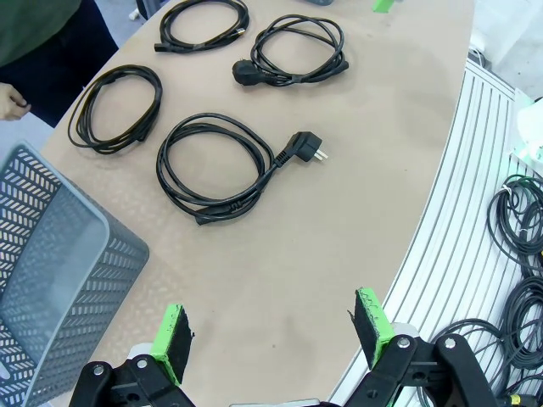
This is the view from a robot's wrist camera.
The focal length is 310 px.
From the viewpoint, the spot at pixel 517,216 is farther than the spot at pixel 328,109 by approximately 8.5 cm.
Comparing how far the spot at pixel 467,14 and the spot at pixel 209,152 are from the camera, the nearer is the spot at pixel 209,152.
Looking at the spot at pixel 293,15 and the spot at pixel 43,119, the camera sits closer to the spot at pixel 293,15.
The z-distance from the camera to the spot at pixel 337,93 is 44.4 cm.
